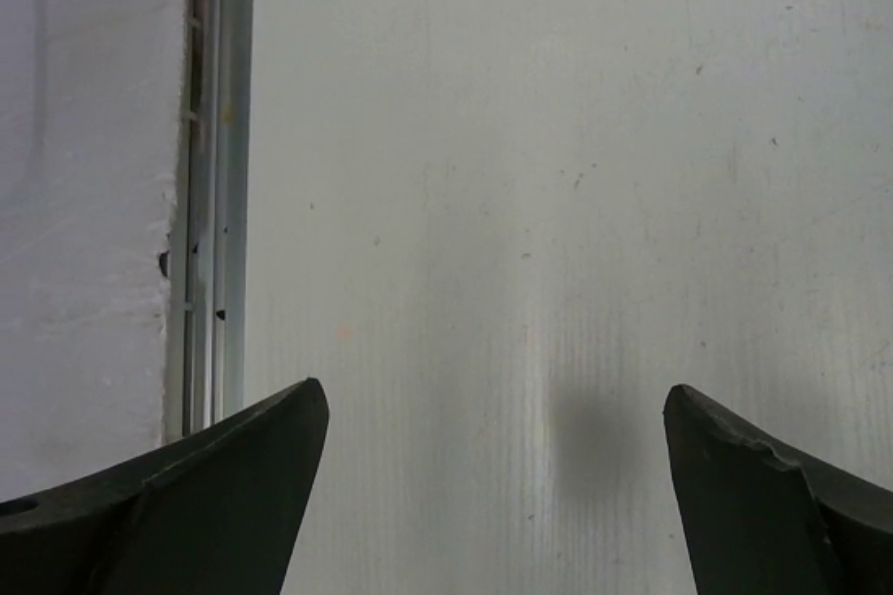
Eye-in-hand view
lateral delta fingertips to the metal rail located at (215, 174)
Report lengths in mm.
139 to the left
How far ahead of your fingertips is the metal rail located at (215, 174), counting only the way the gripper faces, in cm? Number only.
16.3
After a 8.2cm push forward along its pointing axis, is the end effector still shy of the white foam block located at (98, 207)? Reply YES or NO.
YES
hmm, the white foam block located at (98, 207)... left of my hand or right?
left
